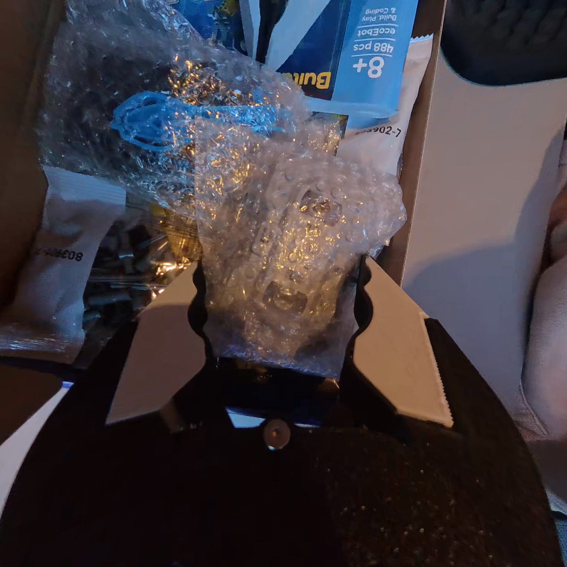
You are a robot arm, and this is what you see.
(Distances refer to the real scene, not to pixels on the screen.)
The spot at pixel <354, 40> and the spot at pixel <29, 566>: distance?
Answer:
9.1 in
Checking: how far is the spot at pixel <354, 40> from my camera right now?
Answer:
5.6 in
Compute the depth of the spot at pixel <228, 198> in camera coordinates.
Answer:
4.9 in
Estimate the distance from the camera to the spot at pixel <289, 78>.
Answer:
5.4 in
